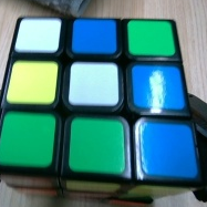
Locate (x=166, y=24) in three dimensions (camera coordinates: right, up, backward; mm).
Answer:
(22, 27, -88)

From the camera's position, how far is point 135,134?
0.069 m

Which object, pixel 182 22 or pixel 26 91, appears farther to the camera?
pixel 182 22

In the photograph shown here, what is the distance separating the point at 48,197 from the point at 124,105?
6.4 centimetres

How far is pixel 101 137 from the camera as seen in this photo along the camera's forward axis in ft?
0.220

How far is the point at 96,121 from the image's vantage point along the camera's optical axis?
0.070 m

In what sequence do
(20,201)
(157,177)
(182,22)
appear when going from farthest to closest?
1. (182,22)
2. (20,201)
3. (157,177)

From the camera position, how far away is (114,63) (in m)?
0.080

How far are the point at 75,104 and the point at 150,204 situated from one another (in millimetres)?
67

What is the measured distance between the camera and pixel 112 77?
0.077 m

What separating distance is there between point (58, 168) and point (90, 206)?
0.056 m

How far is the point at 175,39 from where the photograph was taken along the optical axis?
0.086m

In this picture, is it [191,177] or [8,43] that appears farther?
[8,43]

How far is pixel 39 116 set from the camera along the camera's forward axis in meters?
0.069

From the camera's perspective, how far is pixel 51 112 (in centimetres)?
7.0

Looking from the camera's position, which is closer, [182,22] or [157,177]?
[157,177]

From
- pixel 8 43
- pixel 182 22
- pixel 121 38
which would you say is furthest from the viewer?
pixel 182 22

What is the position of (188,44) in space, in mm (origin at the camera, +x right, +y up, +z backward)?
(52, 37, -160)

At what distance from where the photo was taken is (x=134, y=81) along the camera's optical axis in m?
0.077

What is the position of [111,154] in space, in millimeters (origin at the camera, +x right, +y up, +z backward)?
(2, -14, -65)

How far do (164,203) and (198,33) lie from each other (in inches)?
4.30
